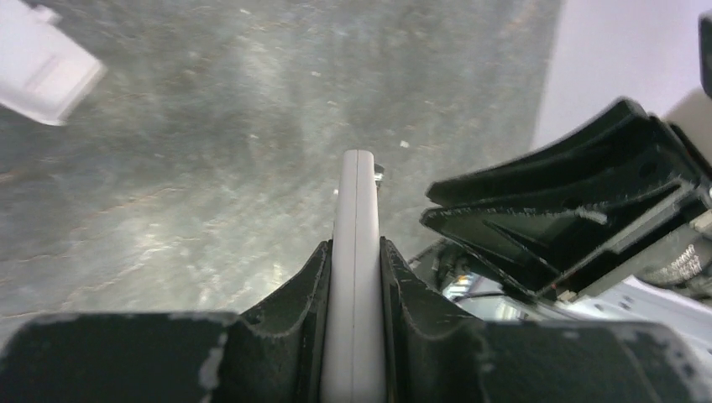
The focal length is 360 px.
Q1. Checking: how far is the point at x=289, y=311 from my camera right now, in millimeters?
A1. 80 millimeters.

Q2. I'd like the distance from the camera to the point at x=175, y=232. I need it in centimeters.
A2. 20.5 centimeters.

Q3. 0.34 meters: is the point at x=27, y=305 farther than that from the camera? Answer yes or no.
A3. No.

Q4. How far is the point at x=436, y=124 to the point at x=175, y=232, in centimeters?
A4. 29.1 centimeters.

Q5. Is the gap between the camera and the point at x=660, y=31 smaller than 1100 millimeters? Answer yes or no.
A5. Yes.

